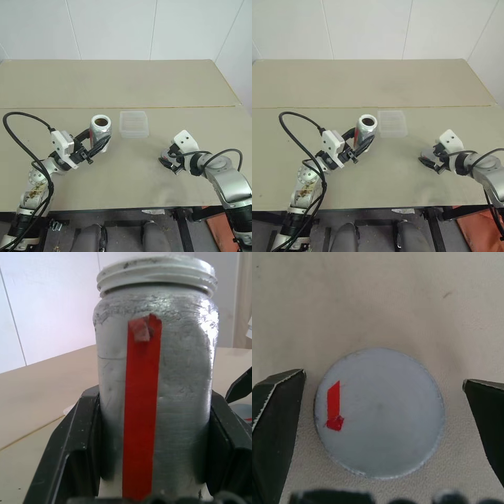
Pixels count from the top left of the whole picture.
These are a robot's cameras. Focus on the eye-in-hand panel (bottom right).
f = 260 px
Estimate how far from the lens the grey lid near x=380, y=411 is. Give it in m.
0.089 m
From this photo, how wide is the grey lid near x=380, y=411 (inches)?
1.9 in
